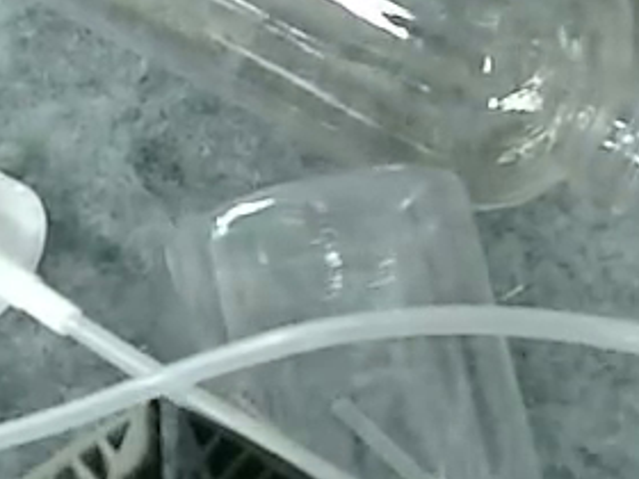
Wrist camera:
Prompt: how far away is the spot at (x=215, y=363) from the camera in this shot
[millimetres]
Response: 146 millimetres

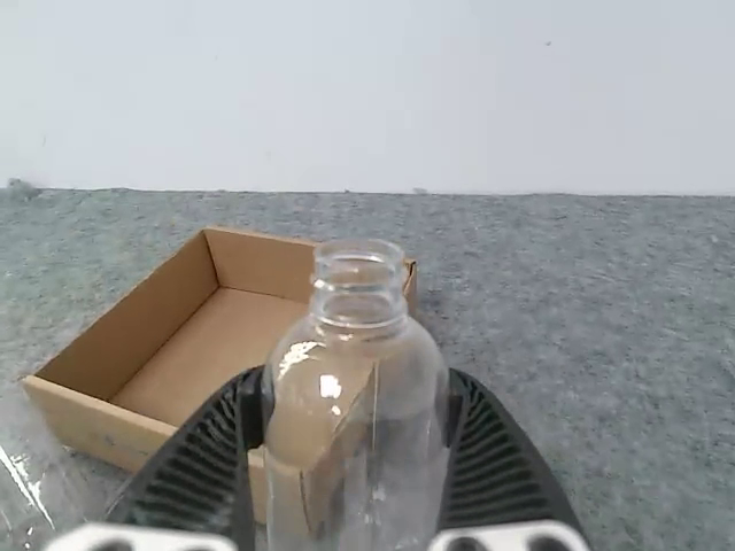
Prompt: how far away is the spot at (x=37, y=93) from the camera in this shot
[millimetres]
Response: 557 millimetres

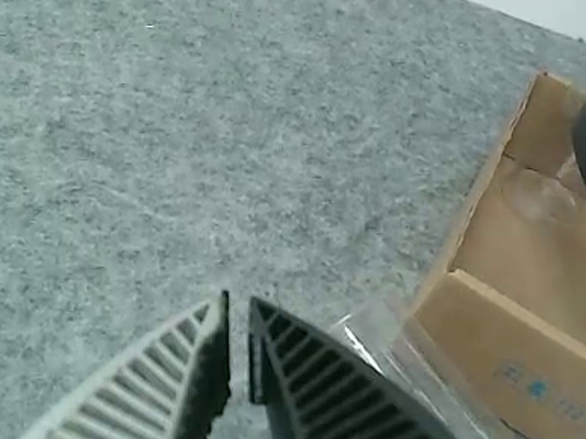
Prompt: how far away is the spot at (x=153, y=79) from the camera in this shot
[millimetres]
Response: 368 millimetres

